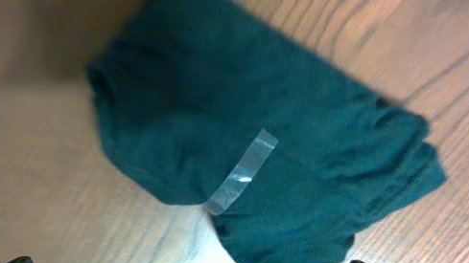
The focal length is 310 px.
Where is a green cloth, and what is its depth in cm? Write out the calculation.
Location: (203, 79)
Opposite edges: (128, 25), (368, 224)
Apparent size = √((368 - 128)² + (224 - 25)²) = 312 px
Physical size ≈ 20.4 cm
Distance from the camera = focal length · physical size / apparent size = 310 · 20.4 / 312 = 20.3 cm
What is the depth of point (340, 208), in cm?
19.4
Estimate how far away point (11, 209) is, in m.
0.210
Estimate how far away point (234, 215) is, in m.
0.190
